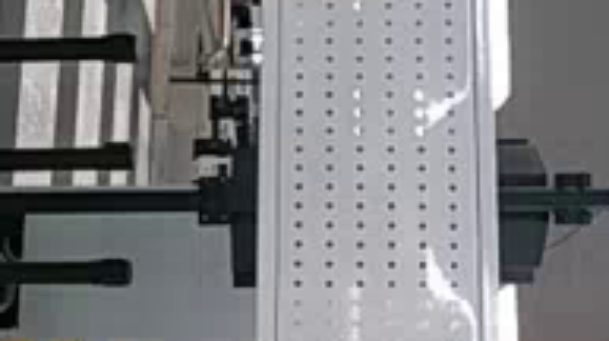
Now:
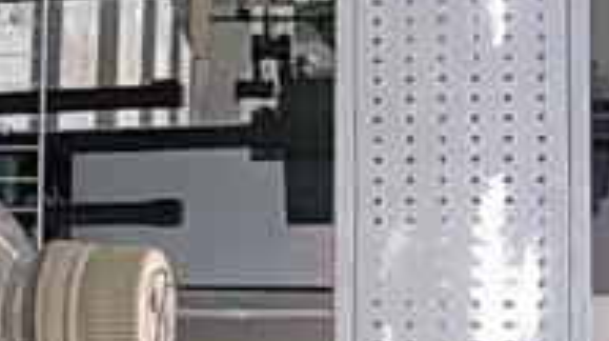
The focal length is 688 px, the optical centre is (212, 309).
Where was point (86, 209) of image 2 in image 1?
[36, 268]
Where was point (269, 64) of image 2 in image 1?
[227, 124]
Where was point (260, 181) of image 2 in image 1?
[207, 244]
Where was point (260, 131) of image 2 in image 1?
[207, 196]
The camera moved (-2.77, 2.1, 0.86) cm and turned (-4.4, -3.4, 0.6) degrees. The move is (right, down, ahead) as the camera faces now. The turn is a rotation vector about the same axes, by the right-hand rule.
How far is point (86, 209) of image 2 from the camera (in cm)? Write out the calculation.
Same point in image 1: (36, 268)
Lens distortion: small
Without the rotation = (36, 268) rotated by (4.4, 3.4, -0.6) degrees = (77, 217)
Shift in x = 77 - 86 = -9 px, too small to triangulate
Depth: about 183.0 cm
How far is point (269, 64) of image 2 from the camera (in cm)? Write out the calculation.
Same point in image 1: (227, 124)
Lens distortion: small
Without the rotation = (227, 124) rotated by (4.4, 3.4, -0.6) degrees = (267, 65)
Shift in x = 267 - 269 = -2 px, too small to triangulate
Depth: about 884.4 cm
